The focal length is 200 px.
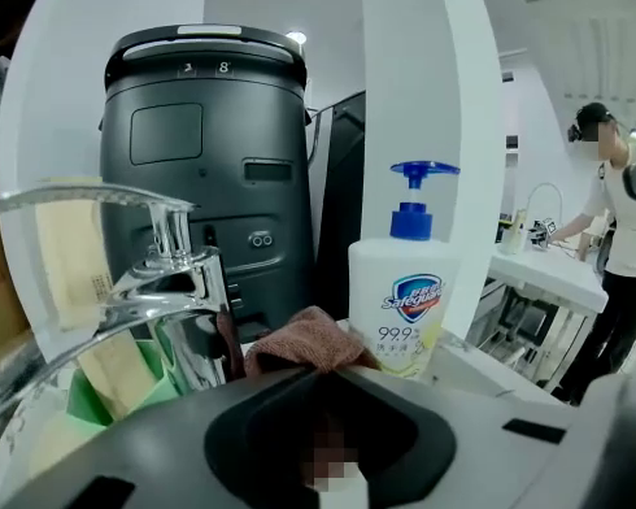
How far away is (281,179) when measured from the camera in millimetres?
452

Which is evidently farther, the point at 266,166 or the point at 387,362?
the point at 266,166

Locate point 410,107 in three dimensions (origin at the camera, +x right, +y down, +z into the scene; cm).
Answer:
(16.1, -26.4, 28.4)

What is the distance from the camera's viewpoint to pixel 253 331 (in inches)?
18.67

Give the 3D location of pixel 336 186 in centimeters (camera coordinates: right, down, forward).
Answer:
(6.7, -24.6, 68.5)

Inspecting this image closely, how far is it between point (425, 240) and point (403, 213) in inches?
0.99

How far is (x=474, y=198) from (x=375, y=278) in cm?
27.4

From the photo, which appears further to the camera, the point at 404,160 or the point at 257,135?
the point at 257,135

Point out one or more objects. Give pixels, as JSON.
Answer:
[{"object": "brown towel", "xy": [308, 339]}]

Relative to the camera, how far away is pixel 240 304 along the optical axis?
1.495 feet

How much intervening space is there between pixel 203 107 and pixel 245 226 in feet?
0.917

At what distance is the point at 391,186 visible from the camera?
1.191 feet

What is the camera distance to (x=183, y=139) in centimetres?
33.1

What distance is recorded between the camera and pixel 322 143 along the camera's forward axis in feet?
2.405

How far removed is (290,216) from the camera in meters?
0.488

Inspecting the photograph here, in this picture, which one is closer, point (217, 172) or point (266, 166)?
point (217, 172)

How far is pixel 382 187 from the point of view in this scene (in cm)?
39.0

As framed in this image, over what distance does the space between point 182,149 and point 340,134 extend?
0.518 m
